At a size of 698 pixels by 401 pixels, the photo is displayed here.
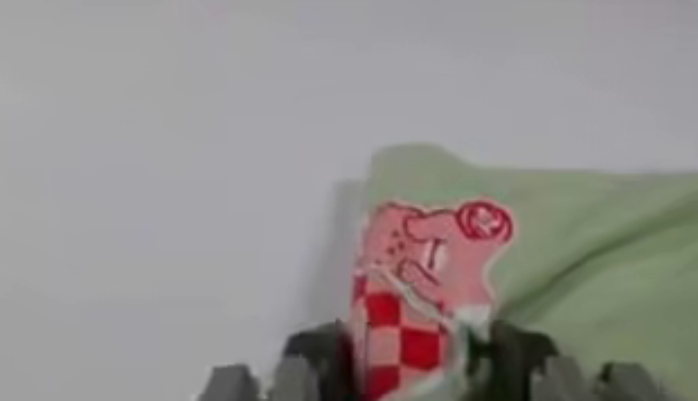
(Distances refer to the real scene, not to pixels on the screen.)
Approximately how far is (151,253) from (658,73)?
1.034 feet

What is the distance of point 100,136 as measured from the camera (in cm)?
33.0

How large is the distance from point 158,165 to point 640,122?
0.246 meters

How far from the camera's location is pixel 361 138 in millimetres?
348

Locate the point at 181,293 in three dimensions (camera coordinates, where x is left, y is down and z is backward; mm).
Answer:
(57, 32, -259)

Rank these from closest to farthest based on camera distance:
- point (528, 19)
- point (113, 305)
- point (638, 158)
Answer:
1. point (113, 305)
2. point (638, 158)
3. point (528, 19)

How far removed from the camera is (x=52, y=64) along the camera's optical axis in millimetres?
379

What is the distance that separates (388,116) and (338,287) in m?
0.124

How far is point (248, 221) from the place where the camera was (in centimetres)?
29.4

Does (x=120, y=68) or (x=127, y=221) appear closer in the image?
(x=127, y=221)

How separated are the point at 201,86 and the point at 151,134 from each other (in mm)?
49

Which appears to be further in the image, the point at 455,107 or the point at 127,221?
the point at 455,107

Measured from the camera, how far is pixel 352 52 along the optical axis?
418 mm

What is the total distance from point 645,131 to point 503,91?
77mm

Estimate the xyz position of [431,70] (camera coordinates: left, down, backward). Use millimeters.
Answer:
(-46, -72, -409)

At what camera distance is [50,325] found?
24.3cm

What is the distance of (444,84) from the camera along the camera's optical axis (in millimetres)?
398

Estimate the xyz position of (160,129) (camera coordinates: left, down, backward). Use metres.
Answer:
(0.085, -0.033, -0.340)

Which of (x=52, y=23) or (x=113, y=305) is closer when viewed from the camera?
(x=113, y=305)

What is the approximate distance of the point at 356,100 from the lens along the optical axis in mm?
377

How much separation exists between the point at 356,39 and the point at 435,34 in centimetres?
5.1

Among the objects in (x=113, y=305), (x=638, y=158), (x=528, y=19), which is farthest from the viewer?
(x=528, y=19)

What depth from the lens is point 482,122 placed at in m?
0.370
